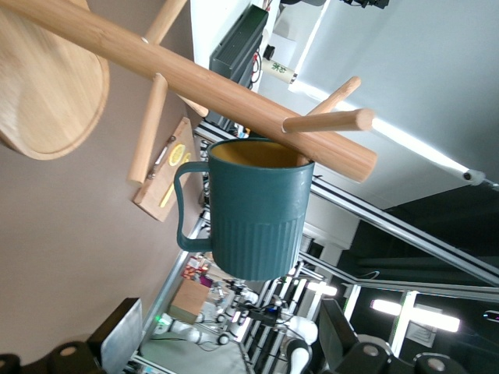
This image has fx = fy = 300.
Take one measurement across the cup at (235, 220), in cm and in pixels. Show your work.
Physical span ~ 10.5 cm
Opposite edges: (226, 272), (250, 138)
Apparent span = sqrt((250 - 226)**2 + (272 - 138)**2) = 136 px
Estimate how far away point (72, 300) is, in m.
0.61
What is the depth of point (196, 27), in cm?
55.5
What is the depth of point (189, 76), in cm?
20.0
